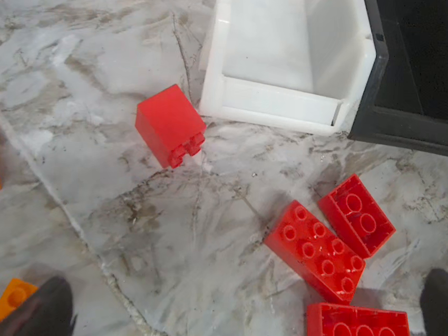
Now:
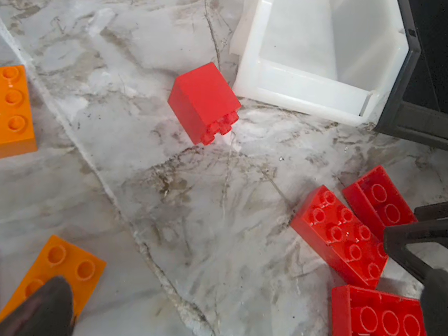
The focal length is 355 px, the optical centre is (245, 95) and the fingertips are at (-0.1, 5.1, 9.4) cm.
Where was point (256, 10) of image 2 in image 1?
[214, 29]
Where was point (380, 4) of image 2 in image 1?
[349, 8]
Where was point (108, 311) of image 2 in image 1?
out of view
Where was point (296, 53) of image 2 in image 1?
[270, 62]
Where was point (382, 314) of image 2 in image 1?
[356, 329]
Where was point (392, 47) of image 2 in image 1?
[360, 54]
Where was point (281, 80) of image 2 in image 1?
[247, 97]
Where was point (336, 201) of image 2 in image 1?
[308, 216]
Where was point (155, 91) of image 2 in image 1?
[122, 116]
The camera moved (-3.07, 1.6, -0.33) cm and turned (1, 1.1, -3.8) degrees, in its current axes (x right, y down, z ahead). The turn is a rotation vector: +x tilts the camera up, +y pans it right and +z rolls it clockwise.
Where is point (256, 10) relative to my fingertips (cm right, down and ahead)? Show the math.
Same point in image 1: (214, 29)
Lens distortion: small
Without the rotation = (214, 29) rotated by (-1, -1.1, 3.8) degrees = (211, 33)
Shift in x = 211 - 256 = -45 px
Pixels from centre = 211 - 245 = -34 px
Depth = (focal length × move right - pixels from centre × move ahead) / shift = (355 × (-3.07) - (-34) × (-0.33)) / (-45) = (-1089.85 - 11.22) / (-45) = -1101.07 / (-45) = 24.5 cm
Right of the camera ≈ 0.8 cm
Down from the camera ≈ -5.5 cm
Offset = (right, down, depth) - fingertips = (0.8, -5.5, 24.5) - (-0.1, 5.1, 9.4) = (0.9, -10.6, 15.1) cm
If I closed now, would that point be between the fingertips? no
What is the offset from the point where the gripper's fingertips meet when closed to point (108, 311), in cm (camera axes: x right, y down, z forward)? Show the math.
Same point in image 1: out of view, so can't triangulate
Estimated depth ≈ 19.3 cm
Right of the camera ≈ -7.4 cm
Down from the camera ≈ 10.9 cm
Offset = (right, down, depth) - fingertips = (-7.4, 10.9, 19.3) - (-0.1, 5.1, 9.4) = (-7.3, 5.8, 9.9) cm
If I closed now, would that point be between the fingertips? no
